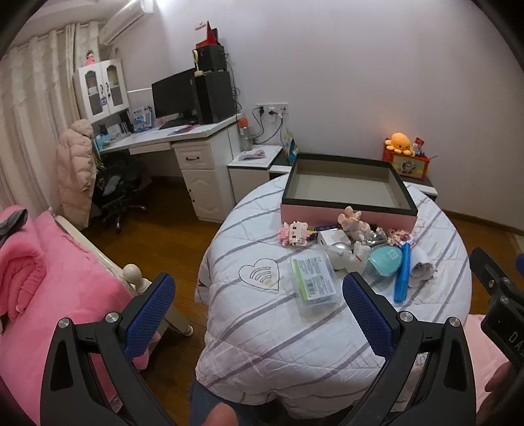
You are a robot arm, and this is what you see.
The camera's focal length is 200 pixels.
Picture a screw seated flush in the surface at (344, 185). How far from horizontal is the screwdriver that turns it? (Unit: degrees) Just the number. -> 89
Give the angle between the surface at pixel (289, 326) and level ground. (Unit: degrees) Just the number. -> 0
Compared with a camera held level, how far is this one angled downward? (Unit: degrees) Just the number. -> 38
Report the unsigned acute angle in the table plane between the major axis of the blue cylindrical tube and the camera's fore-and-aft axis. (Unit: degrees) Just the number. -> 30
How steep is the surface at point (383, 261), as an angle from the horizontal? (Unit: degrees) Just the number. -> 6
